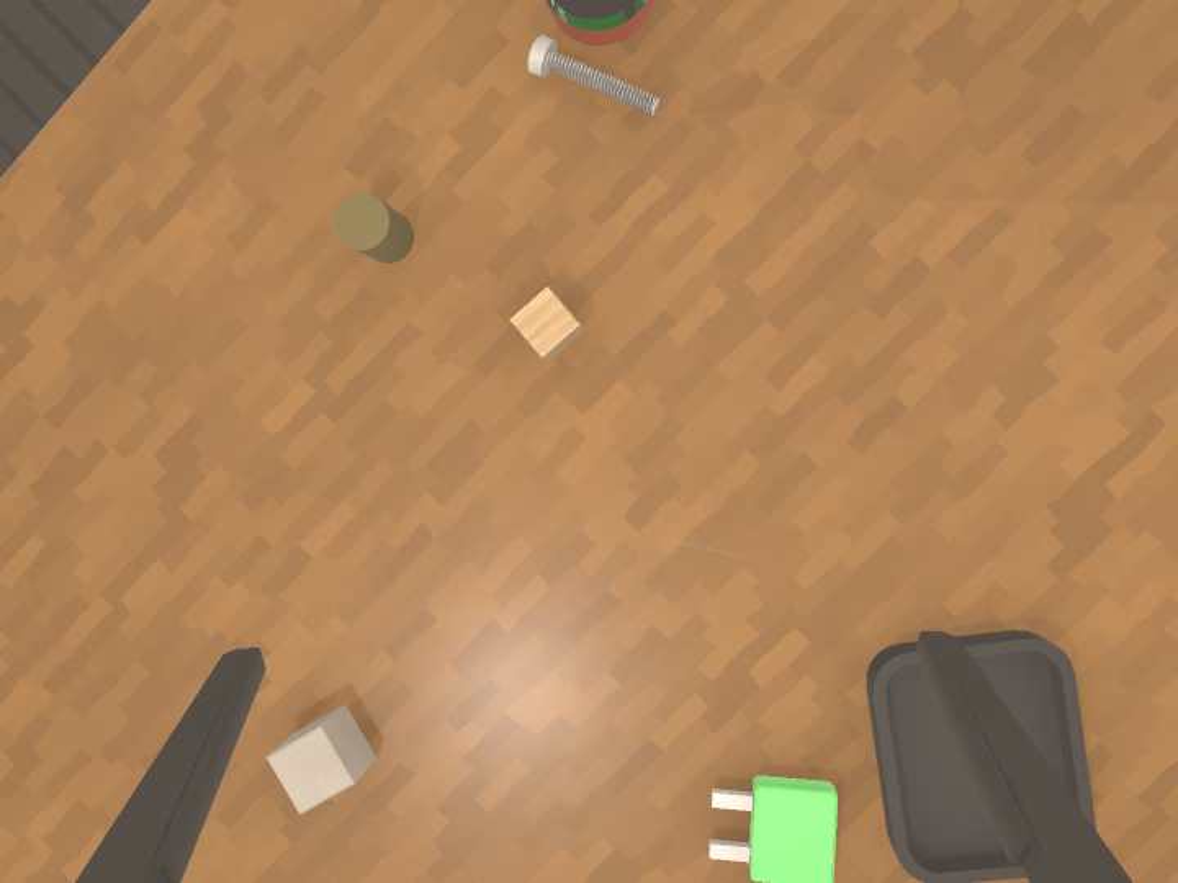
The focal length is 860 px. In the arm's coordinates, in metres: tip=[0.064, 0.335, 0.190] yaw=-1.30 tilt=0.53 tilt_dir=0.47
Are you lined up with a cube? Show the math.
Cube: at (547, 324)
Where the gripper would land: (649, 487)
Offset right in the picture ≈ -0.039 m
Offset up in the picture ≈ 0.068 m
Picture right, in the arm's axes = (cos(yaw), sin(yaw)) = (cos(-1.30), sin(-1.30)) = (0.267, -0.964)
Picture up, in the arm's axes = (-sin(yaw), cos(yaw)) = (0.964, 0.267)
Move = offset right * picture right + offset up * picture up = -0.039 * (0.267, -0.964) + 0.068 * (0.964, 0.267) = (0.055, 0.056) m
Goal = tip + move = (0.064, 0.335) + (0.055, 0.056) = (0.119, 0.391) m
Distance to move = sqrt(0.055^2 + 0.056^2) = 0.078 m
Lined up (within 0.02 m)? 0.078 >= 0.02, so no
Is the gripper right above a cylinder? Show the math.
Cylinder: at (373, 228)
Where the gripper would land: (649, 487)
Offset right in the picture ≈ -0.106 m
Offset up in the picture ≈ 0.107 m
Picture right, in the arm's axes = (cos(yaw), sin(yaw)) = (cos(-1.30), sin(-1.30)) = (0.267, -0.964)
Picture up, in the arm's axes = (-sin(yaw), cos(yaw)) = (0.964, 0.267)
Move = offset right * picture right + offset up * picture up = -0.106 * (0.267, -0.964) + 0.107 * (0.964, 0.267) = (0.075, 0.131) m
Goal = tip + move = (0.064, 0.335) + (0.075, 0.131) = (0.139, 0.466) m
Distance to move = sqrt(0.075^2 + 0.131^2) = 0.151 m
Lined up (within 0.02 m)? 0.151 >= 0.02, so no
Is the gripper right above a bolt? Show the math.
Bolt: at (586, 76)
Where the gripper would land: (649, 487)
Offset right in the picture ≈ -0.022 m
Offset up in the picture ≈ 0.170 m
Picture right, in the arm's axes = (cos(yaw), sin(yaw)) = (cos(-1.30), sin(-1.30)) = (0.267, -0.964)
Picture up, in the arm's axes = (-sin(yaw), cos(yaw)) = (0.964, 0.267)
Move = offset right * picture right + offset up * picture up = -0.022 * (0.267, -0.964) + 0.170 * (0.964, 0.267) = (0.158, 0.067) m
Goal = tip + move = (0.064, 0.335) + (0.158, 0.067) = (0.222, 0.402) m
Distance to move = sqrt(0.158^2 + 0.067^2) = 0.172 m
Lined up (within 0.02 m)? 0.172 >= 0.02, so no
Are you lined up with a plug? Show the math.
Plug: at (782, 829)
Where the gripper would land: (649, 487)
Offset right in the picture ≈ 0.053 m
Offset up in the picture ≈ -0.140 m
Picture right, in the arm's axes = (cos(yaw), sin(yaw)) = (cos(-1.30), sin(-1.30)) = (0.267, -0.964)
Picture up, in the arm's axes = (-sin(yaw), cos(yaw)) = (0.964, 0.267)
Move = offset right * picture right + offset up * picture up = 0.053 * (0.267, -0.964) + (-0.140) * (0.964, 0.267) = (-0.121, -0.088) m
Goal = tip + move = (0.064, 0.335) + (-0.121, -0.088) = (-0.057, 0.247) m
Distance to move = sqrt((-0.121)^2 + (-0.088)^2) = 0.150 m
Lined up (within 0.02 m)? 0.150 >= 0.02, so no
